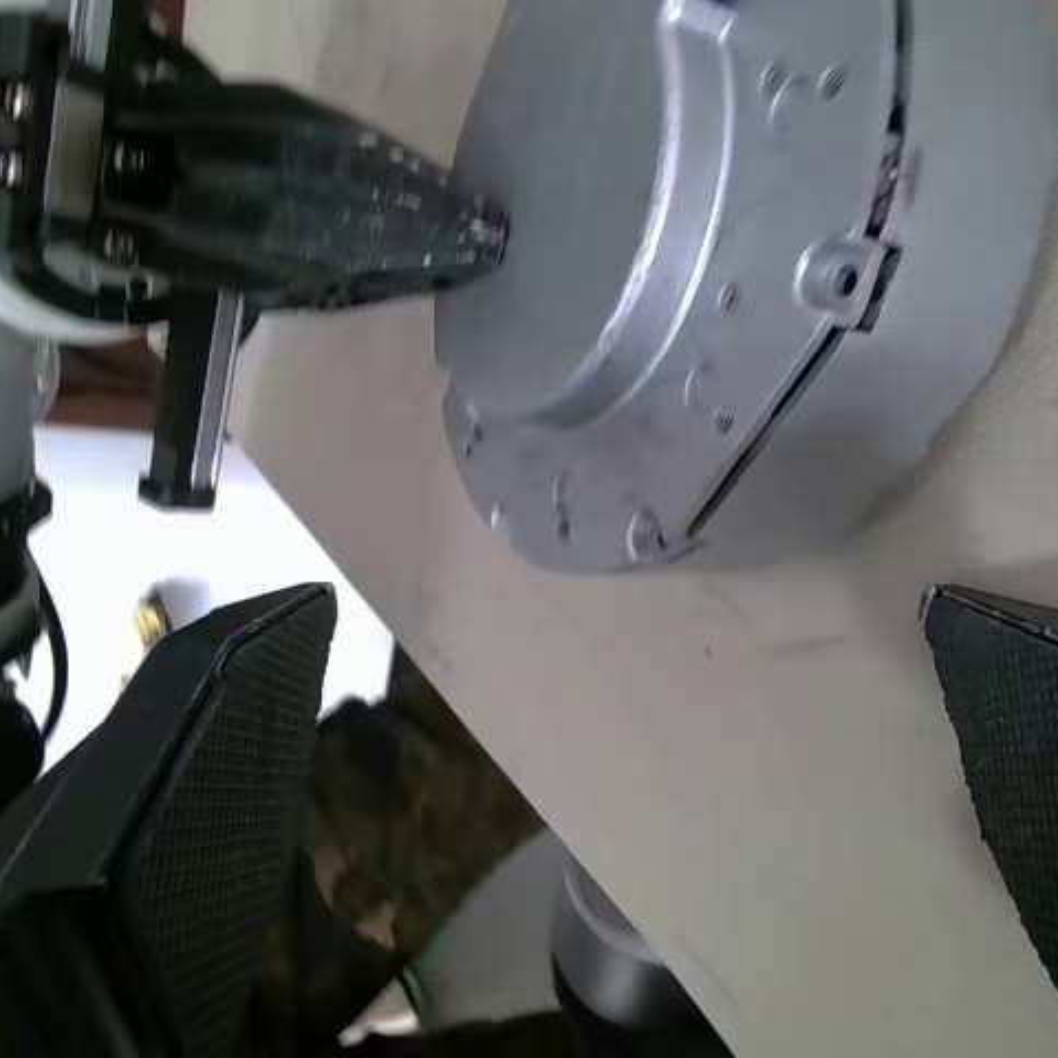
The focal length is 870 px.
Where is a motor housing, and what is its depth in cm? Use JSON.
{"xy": [915, 333], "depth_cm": 9.3}
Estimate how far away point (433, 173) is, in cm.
12.3
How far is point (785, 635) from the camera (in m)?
0.128
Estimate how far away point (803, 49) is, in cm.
8.8
